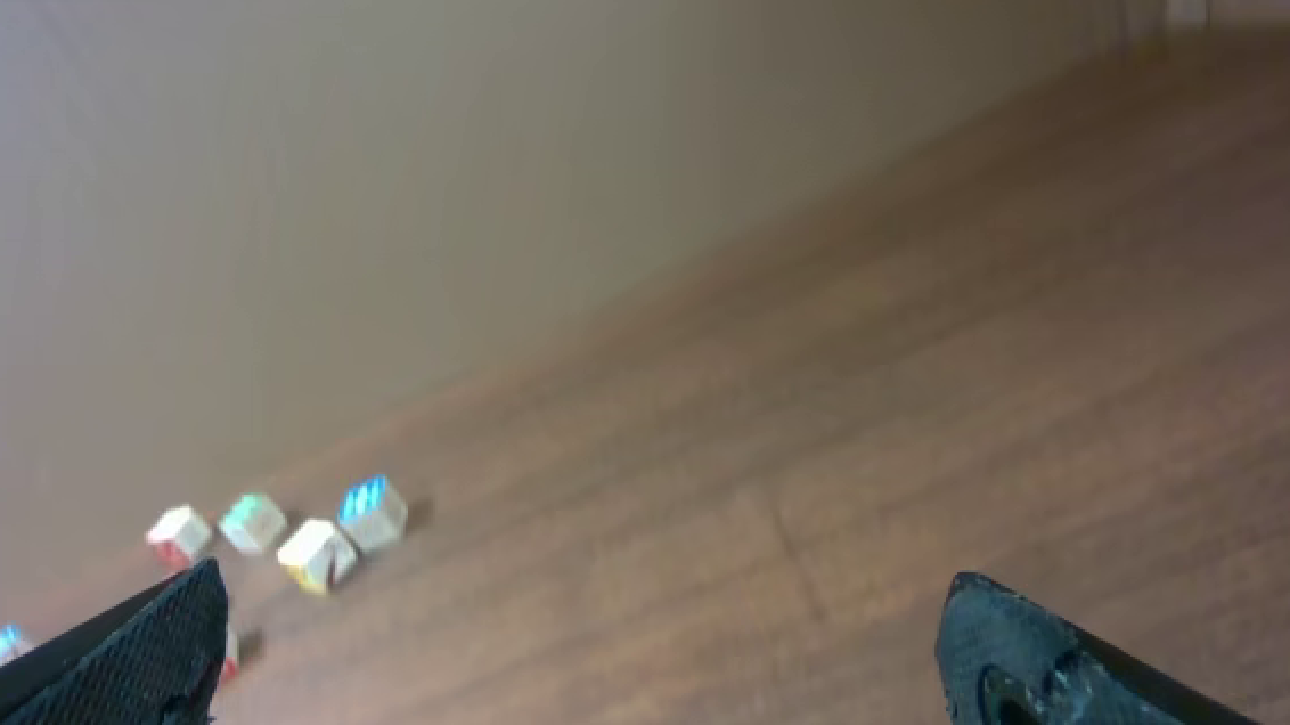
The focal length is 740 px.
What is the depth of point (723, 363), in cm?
47.5
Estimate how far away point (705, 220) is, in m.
0.62
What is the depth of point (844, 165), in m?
0.62
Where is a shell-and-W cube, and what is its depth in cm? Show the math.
Pixel: (374, 509)
Edges: (353, 488), (393, 541)
Span in pixels = sqrt((393 - 353)^2 + (541 - 488)^2) = 66 px
Physical span: about 4.3 cm
Depth = focal length * physical span / span in pixels = 740 * 4.3 / 66 = 48.2 cm
